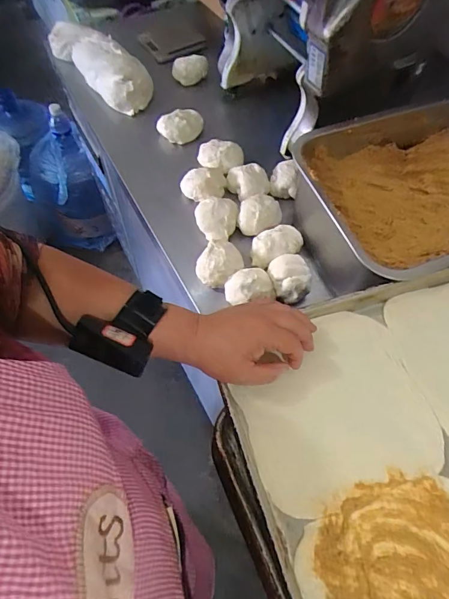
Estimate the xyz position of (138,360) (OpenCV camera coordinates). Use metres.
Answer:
(-0.075, 0.054, 0.363)

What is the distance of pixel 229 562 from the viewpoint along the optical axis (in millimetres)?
1124

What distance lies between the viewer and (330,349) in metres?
0.470

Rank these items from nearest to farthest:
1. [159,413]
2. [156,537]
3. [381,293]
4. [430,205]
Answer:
[156,537] < [381,293] < [430,205] < [159,413]

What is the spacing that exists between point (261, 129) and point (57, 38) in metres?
0.438

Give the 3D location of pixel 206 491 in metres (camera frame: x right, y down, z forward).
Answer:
(-0.054, 0.568, 1.217)

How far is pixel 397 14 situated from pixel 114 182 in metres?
0.583

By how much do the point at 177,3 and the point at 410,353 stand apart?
3.808 ft

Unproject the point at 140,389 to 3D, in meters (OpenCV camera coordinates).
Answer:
(-0.265, 0.282, 1.294)

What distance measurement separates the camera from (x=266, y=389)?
44.9 cm

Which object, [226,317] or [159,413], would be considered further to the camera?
[159,413]

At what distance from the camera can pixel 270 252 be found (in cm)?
64.5

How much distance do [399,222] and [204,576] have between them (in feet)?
1.832

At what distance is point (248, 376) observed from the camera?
1.335ft

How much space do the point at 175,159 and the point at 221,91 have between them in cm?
19.6

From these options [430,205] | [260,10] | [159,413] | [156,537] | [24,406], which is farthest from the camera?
[159,413]

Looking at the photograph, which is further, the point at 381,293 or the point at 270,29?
the point at 270,29

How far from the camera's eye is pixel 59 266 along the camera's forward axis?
0.383 m

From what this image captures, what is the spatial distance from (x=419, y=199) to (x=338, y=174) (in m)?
0.126

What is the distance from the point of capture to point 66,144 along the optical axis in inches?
49.89

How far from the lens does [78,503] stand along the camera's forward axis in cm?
25.3

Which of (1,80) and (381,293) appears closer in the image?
(381,293)

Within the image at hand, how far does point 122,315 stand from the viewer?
39.5 centimetres
